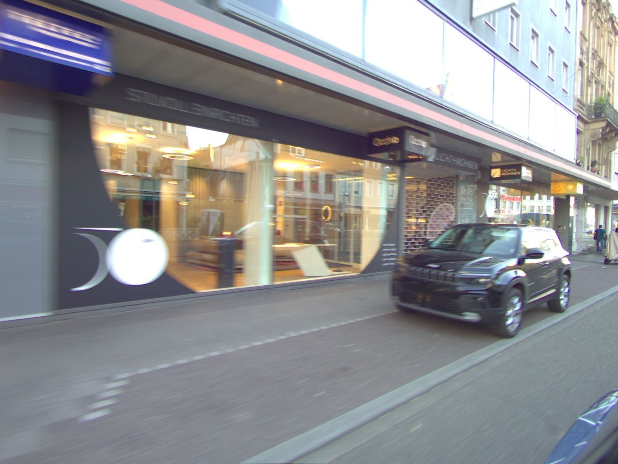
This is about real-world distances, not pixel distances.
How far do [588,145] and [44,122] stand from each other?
2881 cm

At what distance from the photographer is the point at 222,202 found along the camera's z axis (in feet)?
41.6

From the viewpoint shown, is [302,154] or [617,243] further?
[617,243]

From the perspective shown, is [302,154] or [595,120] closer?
[302,154]

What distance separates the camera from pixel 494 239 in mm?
8016

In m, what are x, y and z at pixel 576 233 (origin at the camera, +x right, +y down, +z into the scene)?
(15.08, 0.09, 22.81)

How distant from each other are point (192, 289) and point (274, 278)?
2.34 metres

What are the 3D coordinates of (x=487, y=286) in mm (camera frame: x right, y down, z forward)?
(2328, 681, 5213)

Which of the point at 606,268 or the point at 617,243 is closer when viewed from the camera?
the point at 606,268

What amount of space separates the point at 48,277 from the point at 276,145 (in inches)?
179

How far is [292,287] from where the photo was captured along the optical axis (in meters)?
8.04

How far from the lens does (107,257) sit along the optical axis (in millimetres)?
5410

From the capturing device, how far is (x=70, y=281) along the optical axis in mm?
5106

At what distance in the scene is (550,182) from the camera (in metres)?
19.6

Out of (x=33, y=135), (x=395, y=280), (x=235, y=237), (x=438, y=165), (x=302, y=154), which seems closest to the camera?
(x=33, y=135)

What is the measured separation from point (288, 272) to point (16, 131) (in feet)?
22.5

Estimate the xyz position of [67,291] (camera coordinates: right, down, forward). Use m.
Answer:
(-3.34, 0.78, 5.08)

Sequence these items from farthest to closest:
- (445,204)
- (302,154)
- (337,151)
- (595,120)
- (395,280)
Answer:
(595,120) > (445,204) > (302,154) > (337,151) > (395,280)

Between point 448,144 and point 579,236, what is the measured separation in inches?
675

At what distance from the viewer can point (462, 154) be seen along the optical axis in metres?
11.6

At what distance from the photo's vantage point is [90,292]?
208 inches

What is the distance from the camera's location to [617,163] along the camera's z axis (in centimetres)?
3074

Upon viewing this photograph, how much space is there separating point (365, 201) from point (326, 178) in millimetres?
4663
